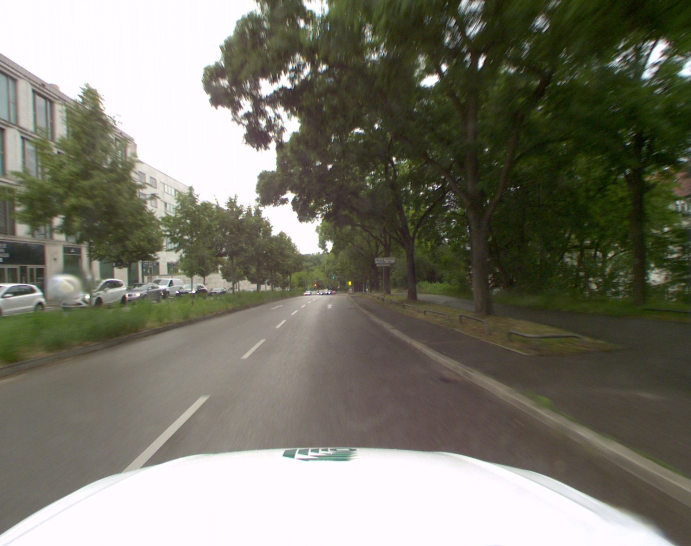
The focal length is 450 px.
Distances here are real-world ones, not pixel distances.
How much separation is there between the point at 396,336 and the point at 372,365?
4033 millimetres

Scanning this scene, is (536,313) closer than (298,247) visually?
Yes

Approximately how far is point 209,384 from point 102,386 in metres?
1.54

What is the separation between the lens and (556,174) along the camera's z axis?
56.7ft

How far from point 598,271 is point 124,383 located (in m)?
24.1

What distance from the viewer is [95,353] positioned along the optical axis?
31.7 feet

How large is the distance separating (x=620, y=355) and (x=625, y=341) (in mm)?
1612

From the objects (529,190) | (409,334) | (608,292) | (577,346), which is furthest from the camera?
(529,190)

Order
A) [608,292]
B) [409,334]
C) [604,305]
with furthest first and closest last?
[608,292] → [604,305] → [409,334]

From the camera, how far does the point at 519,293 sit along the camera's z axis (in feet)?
77.5

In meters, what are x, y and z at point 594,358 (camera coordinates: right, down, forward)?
(3.91, 1.33, 7.42)

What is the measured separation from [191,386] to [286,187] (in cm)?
1822

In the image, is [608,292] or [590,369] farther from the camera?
[608,292]

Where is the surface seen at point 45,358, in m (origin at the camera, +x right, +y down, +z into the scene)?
(-5.82, 1.63, 8.32)

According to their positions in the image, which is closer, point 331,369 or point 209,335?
point 331,369

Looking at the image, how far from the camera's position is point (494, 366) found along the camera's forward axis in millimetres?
7150

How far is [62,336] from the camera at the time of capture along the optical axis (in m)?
9.07

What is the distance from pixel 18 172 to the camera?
983cm

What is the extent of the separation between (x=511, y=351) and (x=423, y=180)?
16.1m

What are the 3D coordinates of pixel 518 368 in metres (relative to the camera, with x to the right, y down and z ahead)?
(2.53, 1.40, 6.87)

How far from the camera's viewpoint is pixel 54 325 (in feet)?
29.9

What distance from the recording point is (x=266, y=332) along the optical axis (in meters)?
13.4

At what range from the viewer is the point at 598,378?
6032mm
